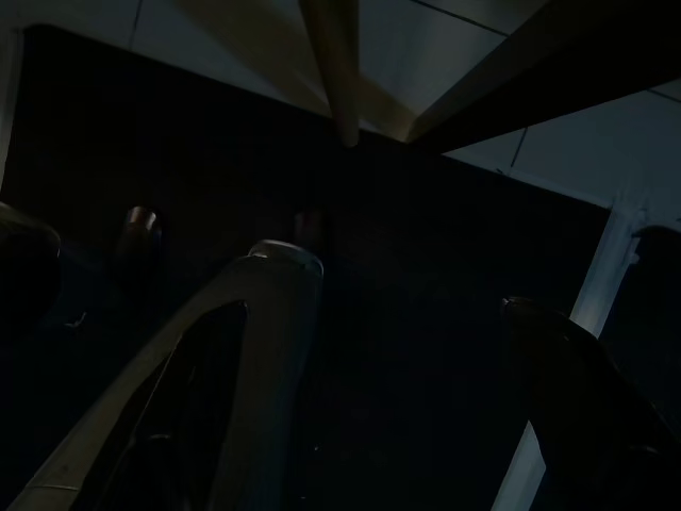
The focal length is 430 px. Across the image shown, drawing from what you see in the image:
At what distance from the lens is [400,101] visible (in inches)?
23.15

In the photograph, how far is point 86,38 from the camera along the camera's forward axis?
1.892ft

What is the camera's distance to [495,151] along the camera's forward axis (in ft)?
2.00

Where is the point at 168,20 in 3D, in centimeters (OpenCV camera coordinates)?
(-23.0, -30.3, 57.6)

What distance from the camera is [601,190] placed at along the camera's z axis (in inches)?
24.29

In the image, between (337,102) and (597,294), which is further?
(597,294)

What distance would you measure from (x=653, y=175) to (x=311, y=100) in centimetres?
49.5

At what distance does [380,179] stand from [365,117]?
0.09m

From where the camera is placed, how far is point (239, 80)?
0.58m

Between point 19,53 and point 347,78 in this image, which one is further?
point 19,53

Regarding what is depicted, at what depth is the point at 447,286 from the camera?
2.067 feet

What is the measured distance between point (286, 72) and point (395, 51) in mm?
148

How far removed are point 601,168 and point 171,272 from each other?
2.062 ft

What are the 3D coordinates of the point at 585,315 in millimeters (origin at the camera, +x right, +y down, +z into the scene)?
(362, 100, 637)

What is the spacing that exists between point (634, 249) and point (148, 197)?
698mm

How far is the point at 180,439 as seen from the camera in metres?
0.07

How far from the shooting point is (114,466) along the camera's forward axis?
63mm

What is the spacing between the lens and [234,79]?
0.58m

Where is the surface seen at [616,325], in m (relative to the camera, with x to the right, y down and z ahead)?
(0.408, 0.115, 0.638)

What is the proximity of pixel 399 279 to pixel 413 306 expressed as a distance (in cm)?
4.5

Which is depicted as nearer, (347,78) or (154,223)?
(347,78)
